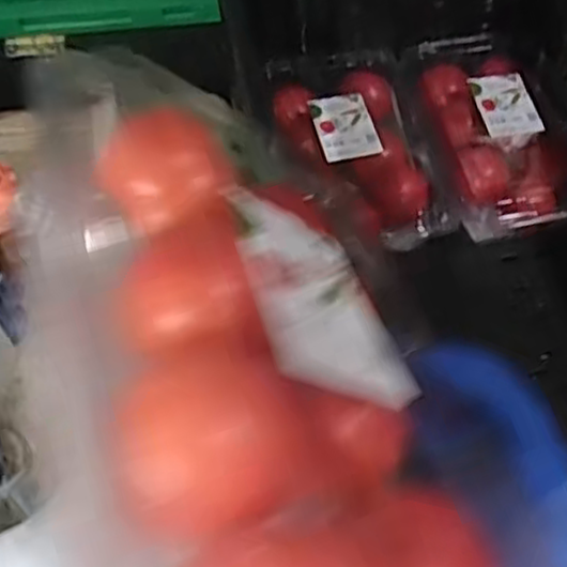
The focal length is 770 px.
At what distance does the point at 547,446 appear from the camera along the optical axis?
30.5 cm

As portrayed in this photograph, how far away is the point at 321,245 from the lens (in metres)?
0.319

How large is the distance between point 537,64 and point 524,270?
0.275m

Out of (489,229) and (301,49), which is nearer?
(489,229)

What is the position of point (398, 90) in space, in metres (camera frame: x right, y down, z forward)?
(0.137, -0.229, 0.903)

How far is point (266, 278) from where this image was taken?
0.265 meters

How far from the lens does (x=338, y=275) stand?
0.310 metres

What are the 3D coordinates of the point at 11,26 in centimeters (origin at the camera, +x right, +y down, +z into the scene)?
(-34.5, -32.8, 101.3)

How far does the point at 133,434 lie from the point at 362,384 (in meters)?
0.077

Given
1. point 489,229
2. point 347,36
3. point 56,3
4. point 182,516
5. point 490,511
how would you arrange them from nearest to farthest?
point 182,516 → point 490,511 → point 489,229 → point 347,36 → point 56,3

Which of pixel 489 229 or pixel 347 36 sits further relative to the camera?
pixel 347 36

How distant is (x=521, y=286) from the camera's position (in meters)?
0.797

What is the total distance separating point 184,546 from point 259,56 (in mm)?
739

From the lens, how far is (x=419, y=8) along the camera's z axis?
0.884 metres

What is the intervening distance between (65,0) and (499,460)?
0.882 metres

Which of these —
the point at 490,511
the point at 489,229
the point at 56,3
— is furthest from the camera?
the point at 56,3

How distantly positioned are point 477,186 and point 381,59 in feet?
0.666

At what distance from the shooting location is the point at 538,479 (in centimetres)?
30.2

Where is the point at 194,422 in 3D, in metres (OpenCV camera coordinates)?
(-0.028, 0.043, 0.243)

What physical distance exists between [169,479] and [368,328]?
99mm

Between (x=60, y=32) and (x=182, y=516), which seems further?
(x=60, y=32)

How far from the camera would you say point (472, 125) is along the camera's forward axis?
840mm

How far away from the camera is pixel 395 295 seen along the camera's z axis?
79.0 cm
